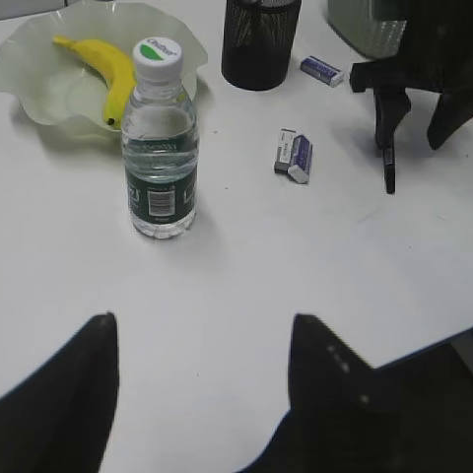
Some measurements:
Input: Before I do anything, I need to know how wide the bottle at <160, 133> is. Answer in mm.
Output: 53 millimetres
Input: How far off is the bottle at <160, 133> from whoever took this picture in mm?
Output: 330 millimetres
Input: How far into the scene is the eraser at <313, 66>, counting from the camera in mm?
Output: 566 millimetres
